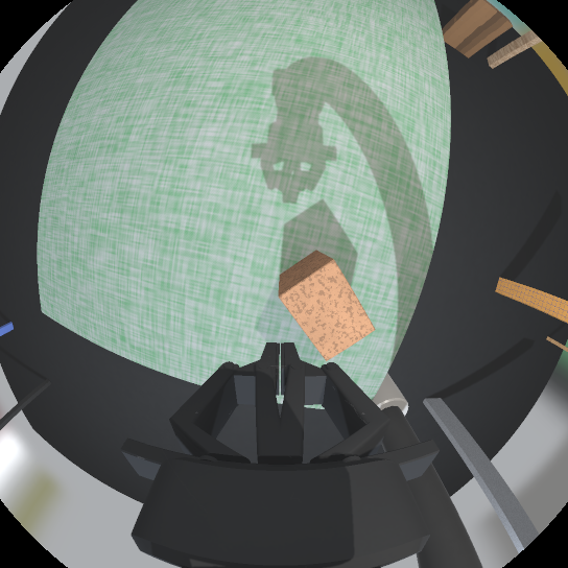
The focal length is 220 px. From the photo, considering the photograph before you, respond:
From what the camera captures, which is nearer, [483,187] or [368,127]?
[368,127]

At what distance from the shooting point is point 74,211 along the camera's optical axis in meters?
0.247

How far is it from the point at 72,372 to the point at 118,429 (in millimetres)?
650

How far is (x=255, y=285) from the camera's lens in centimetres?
28.1

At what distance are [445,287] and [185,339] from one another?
1.250m

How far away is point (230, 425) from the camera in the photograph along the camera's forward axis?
1.197m

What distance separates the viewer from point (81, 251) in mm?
264

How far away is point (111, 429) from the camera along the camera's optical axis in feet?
4.233

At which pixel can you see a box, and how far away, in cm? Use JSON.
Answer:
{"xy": [324, 304], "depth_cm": 18.5}

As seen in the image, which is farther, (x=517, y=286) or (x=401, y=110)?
(x=517, y=286)

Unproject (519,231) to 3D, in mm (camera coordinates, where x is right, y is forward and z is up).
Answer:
(1694, 907, 386)

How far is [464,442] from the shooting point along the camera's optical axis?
2.420ft

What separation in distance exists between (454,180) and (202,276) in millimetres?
1309

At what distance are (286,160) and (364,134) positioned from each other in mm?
115

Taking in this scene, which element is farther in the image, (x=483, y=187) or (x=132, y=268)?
(x=483, y=187)

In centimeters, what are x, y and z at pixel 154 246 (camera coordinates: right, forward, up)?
(-17.9, 26.7, 5.1)

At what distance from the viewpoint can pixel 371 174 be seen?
248mm

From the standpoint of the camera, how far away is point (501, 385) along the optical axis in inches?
48.74
